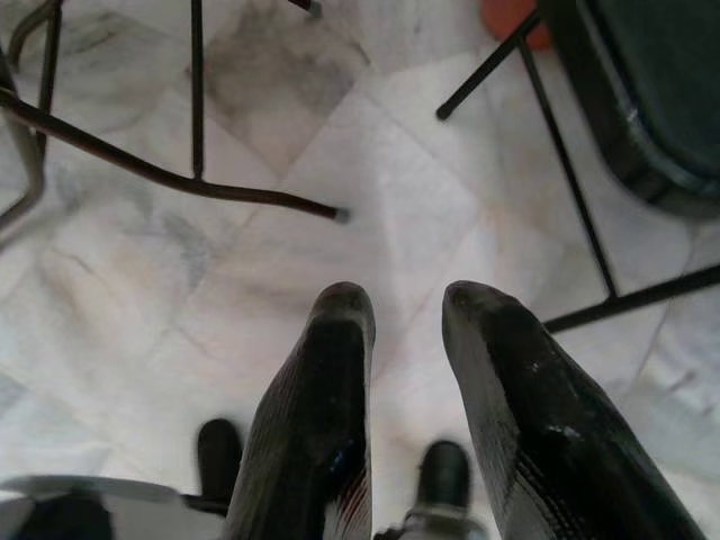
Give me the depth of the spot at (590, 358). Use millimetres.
690 millimetres.

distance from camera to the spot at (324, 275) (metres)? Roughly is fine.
I'd estimate 0.75 metres.

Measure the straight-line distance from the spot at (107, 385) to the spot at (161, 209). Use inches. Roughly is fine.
12 inches

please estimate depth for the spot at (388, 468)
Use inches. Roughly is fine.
Maybe 26 inches.

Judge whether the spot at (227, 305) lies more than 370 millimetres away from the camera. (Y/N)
Y

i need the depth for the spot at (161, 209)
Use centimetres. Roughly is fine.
It's about 81 centimetres away.

